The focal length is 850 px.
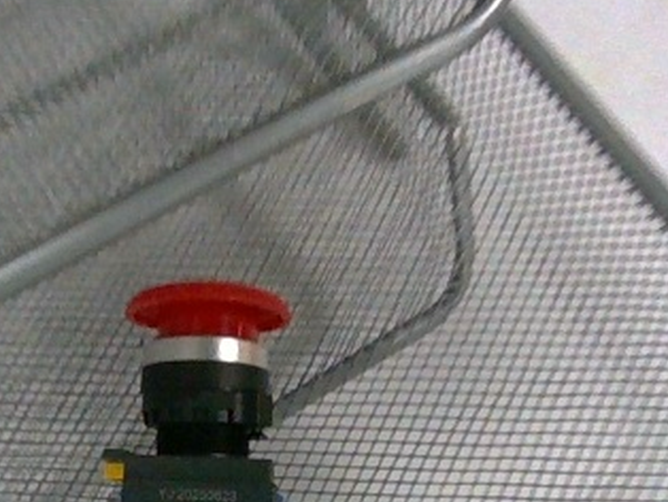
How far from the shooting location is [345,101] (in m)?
0.165

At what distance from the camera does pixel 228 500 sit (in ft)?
0.576

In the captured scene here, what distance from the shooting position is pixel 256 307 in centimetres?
19.3

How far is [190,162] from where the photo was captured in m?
0.166

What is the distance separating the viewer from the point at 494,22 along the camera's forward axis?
0.165m

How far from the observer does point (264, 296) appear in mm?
197

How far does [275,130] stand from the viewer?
16.5 cm

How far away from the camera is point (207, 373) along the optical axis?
18.5 cm
